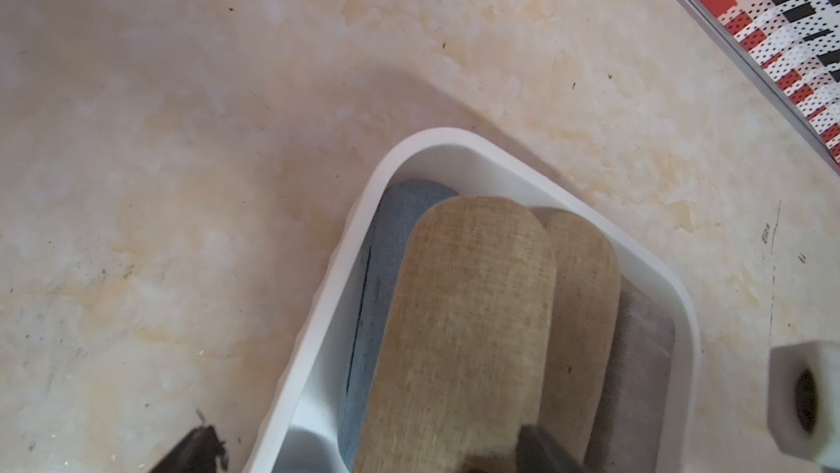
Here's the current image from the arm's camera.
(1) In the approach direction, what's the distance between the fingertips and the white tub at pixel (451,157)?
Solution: 0.137 m
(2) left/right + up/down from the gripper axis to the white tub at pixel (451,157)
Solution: 0.046 m to the right / 0.022 m up
